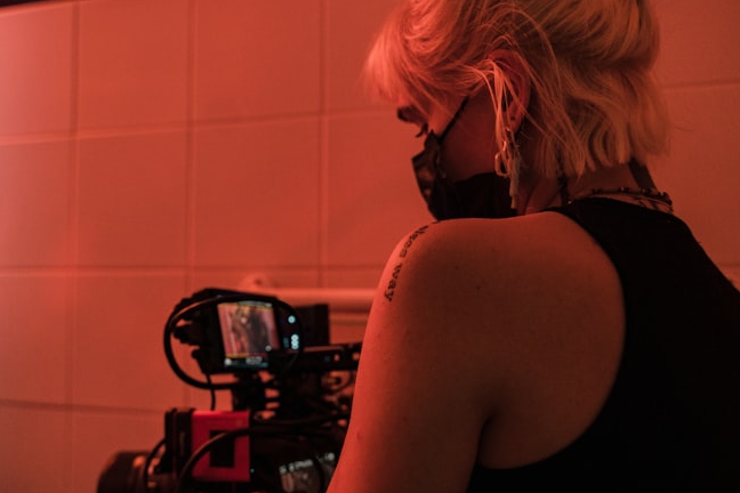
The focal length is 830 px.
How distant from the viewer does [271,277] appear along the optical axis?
5.27 feet

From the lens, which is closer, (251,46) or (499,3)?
(499,3)

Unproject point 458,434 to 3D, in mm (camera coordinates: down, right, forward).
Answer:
(144, 67, 639)

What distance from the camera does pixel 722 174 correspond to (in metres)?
1.36

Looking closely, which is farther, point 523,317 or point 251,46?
point 251,46

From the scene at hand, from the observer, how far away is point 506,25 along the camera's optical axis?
31.2 inches

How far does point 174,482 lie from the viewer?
1005 millimetres

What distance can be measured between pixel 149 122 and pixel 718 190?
1098 millimetres

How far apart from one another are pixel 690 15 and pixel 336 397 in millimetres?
849

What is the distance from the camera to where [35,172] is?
5.94 ft

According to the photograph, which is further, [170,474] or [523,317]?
[170,474]

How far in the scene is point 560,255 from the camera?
2.19 feet

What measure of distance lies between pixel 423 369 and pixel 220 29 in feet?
4.00

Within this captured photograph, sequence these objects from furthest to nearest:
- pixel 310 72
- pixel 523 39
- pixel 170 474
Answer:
1. pixel 310 72
2. pixel 170 474
3. pixel 523 39

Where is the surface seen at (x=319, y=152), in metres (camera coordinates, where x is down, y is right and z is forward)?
(-0.18, -0.10, 1.59)

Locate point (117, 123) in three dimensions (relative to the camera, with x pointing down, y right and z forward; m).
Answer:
(-0.26, -0.54, 1.75)

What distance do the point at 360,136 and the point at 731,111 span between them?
63 cm

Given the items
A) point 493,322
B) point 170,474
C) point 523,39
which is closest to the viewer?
point 493,322

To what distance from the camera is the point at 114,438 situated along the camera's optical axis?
1.71 meters

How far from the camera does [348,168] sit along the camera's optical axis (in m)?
1.57

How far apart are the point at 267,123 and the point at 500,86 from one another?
910 mm

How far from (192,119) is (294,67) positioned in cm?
24

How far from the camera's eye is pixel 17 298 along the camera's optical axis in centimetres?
181
